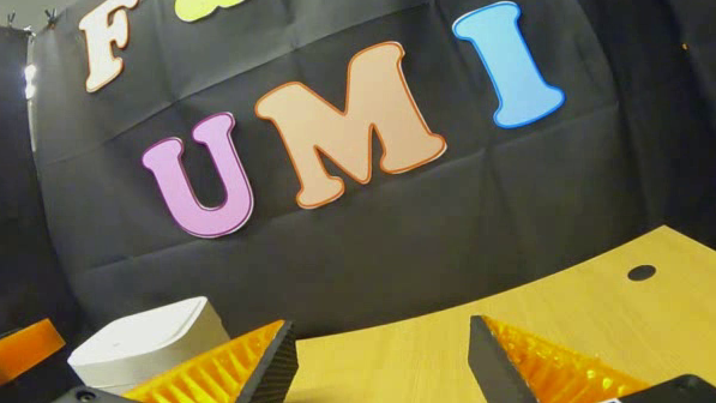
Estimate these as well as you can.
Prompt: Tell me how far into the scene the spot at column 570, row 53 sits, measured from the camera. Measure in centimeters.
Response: About 66.9 centimeters.

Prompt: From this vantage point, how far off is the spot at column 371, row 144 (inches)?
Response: About 30.9 inches.

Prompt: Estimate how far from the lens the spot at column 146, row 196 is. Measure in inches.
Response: About 36.1 inches.

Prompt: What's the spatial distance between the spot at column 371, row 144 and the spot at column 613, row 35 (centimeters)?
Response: About 59.5 centimeters.

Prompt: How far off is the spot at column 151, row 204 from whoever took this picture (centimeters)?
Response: About 91.9 centimeters.

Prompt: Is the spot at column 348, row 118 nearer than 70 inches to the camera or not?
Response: Yep.

